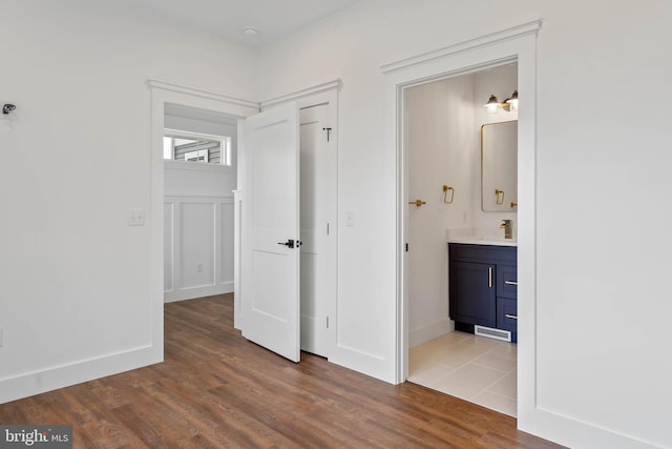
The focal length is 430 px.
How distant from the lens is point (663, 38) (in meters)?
1.89

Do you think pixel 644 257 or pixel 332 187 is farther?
pixel 332 187

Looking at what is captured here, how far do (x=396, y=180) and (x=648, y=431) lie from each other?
1.86 m

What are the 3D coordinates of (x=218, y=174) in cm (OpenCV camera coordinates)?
(-168, -73, 616)

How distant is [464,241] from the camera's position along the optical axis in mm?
4066

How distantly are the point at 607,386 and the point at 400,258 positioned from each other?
135 centimetres

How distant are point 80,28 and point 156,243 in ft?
5.18

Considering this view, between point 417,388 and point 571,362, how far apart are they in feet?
3.38

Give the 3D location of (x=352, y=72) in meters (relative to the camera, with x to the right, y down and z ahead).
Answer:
(0.12, -1.14, 3.20)

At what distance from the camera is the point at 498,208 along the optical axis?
168 inches

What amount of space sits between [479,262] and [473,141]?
4.21 feet

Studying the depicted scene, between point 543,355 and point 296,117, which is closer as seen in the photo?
point 543,355

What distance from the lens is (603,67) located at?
6.69 feet

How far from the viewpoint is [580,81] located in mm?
2105

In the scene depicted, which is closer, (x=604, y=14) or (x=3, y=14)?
(x=604, y=14)

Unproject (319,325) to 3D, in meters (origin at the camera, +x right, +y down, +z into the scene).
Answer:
(-0.13, 0.82, 3.48)

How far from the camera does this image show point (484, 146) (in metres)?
4.37

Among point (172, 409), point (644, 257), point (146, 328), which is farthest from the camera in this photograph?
point (146, 328)

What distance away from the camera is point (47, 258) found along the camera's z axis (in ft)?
9.28

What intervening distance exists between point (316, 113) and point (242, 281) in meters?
1.74

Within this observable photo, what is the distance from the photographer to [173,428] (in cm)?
232

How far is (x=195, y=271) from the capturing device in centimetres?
590

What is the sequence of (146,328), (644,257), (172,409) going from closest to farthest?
1. (644,257)
2. (172,409)
3. (146,328)
